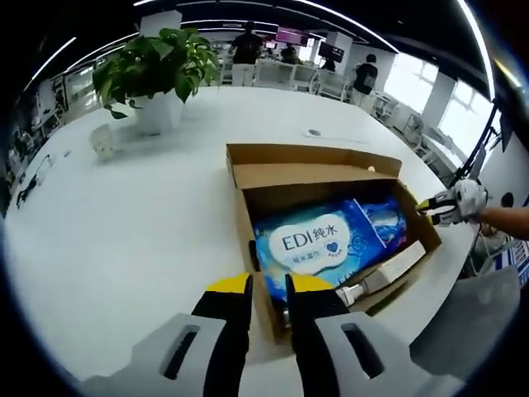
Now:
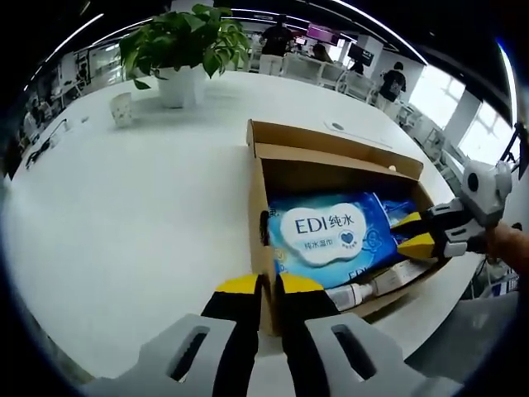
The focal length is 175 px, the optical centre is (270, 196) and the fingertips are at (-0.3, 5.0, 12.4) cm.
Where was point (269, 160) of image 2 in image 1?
[250, 189]
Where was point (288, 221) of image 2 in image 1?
[276, 239]
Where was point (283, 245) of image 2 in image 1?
[274, 262]
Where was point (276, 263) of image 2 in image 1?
[269, 279]
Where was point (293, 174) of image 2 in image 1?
[274, 195]
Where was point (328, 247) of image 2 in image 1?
[315, 258]
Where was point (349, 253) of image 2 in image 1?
[336, 261]
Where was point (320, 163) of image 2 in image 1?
[298, 183]
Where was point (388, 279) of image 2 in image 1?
[377, 279]
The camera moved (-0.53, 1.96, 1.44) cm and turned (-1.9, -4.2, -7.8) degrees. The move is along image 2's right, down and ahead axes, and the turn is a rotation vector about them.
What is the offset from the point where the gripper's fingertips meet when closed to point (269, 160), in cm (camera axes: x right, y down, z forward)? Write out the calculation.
Match in image 1: (250, 189)
Lens distortion: small
With the camera's turn undone = (250, 189) rotated by (1.9, 4.2, 7.8) degrees = (264, 181)
Shift in y = 181 - 160 = 21 px
Pixels from centre = 181 - 196 = -15 px
Depth = (focal length · move down - pixels from centre · move ahead) / shift = (175 · 1.96 - (-15) · 1.44) / 21 = (343 - (-21.6)) / 21 = 364.6 / 21 = 17.4 cm
Right of the camera = (x - centre x) · depth / focal length = (269 - 270) · 17.4 / 175 = -0.1 cm
Down from the camera = (y - centre y) · depth / focal length = (160 - 196) · 17.4 / 175 = -3.6 cm
Offset = (right, down, depth) - fingertips = (-0.1, -3.6, 17.4) - (-0.3, 5.0, 12.4) = (0.2, -8.6, 5.0) cm
Would the fingertips close on that exact spot? no
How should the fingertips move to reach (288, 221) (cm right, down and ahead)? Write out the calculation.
Match in image 1: (276, 239)
Lens distortion: too large to triangulate
Estimated depth ≈ 19.7 cm
Right of the camera = (x - centre x) · depth / focal length = (288 - 270) · 19.7 / 175 = 2.0 cm
Down from the camera = (y - centre y) · depth / focal length = (221 - 196) · 19.7 / 175 = 2.8 cm
Offset = (right, down, depth) - fingertips = (2.0, 2.8, 19.7) - (-0.3, 5.0, 12.4) = (2.3, -2.2, 7.3) cm
Would the fingertips close on that exact spot? no
